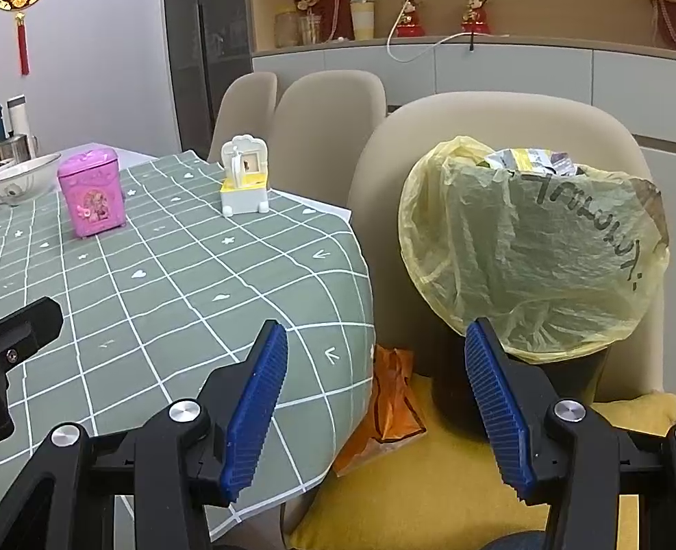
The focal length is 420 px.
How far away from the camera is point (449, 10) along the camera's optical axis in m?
1.130

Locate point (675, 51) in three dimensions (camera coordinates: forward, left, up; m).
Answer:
(0.558, -0.675, 0.429)

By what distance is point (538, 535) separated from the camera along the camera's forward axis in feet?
1.012

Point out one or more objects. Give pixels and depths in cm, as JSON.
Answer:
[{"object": "orange wrapper", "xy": [391, 396], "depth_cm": 43.4}]

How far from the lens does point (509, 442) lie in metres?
0.077

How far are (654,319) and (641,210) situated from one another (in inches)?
8.27

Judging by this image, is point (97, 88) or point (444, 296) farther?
point (97, 88)

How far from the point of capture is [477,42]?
86.9cm

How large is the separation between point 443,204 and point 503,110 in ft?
0.700

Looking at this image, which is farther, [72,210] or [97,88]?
[97,88]

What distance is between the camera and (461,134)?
0.470 meters

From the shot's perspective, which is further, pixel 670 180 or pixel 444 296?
pixel 670 180

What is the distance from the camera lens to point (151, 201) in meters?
0.559

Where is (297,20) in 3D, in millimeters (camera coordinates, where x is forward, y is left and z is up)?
(1413, 174, 962)

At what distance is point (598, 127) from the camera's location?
0.414 metres

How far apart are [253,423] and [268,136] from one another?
52.80 inches

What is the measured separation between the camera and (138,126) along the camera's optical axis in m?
2.053

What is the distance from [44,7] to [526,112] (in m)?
2.241
